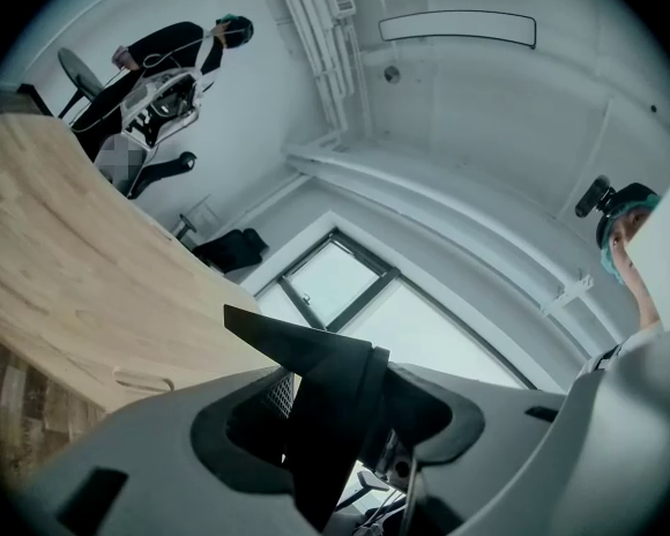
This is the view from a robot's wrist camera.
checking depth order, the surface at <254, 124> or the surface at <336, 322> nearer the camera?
The surface at <336, 322>.

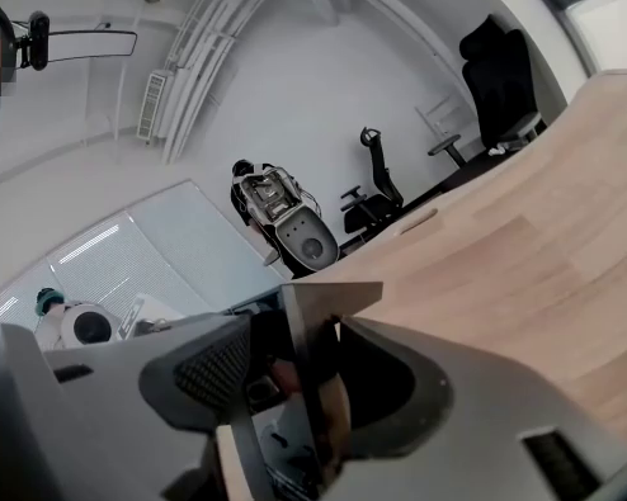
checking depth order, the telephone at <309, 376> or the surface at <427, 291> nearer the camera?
The telephone at <309, 376>.

